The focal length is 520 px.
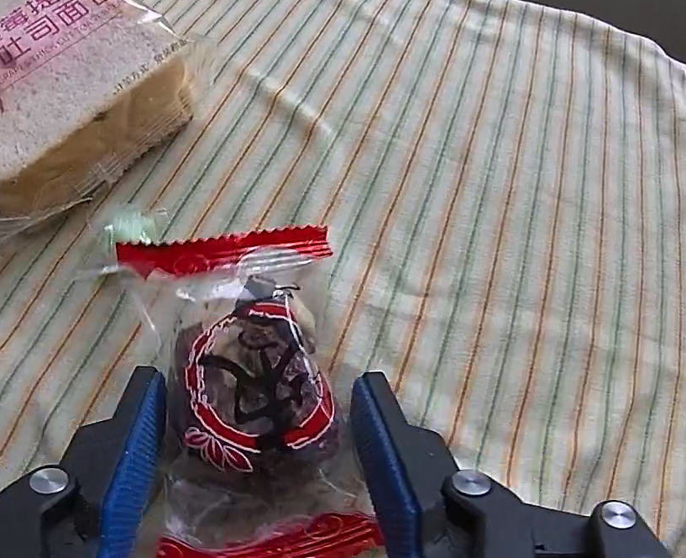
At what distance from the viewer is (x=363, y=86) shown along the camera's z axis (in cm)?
18.6

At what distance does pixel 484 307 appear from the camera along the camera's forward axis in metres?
0.147

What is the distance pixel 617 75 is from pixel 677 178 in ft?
0.201

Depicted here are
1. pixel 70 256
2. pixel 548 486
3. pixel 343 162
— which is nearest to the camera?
pixel 548 486

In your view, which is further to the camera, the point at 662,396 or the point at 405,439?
the point at 662,396

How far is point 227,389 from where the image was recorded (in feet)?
0.337

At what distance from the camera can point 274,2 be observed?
212mm

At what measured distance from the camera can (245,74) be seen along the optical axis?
7.30 inches

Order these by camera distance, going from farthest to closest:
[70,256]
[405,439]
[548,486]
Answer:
[70,256] → [548,486] → [405,439]

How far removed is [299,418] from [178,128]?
11.4 centimetres

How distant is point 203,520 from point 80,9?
0.166 m

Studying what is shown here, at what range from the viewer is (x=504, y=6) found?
22.2 centimetres

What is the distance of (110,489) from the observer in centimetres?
7.1

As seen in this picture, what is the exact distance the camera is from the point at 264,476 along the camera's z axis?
0.334ft

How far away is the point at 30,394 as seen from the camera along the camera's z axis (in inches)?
4.74

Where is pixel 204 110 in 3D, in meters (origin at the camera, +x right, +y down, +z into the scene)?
(-0.049, -0.061, 0.175)

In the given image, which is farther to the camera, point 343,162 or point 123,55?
point 343,162

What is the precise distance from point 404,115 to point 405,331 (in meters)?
0.083

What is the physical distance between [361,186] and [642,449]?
120 millimetres

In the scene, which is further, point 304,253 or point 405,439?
point 304,253

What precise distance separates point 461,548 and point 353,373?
0.216ft

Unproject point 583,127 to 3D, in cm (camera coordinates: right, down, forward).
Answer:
(9.9, -5.8, 18.5)

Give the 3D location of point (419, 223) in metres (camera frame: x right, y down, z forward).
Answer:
(0.024, -0.017, 0.158)
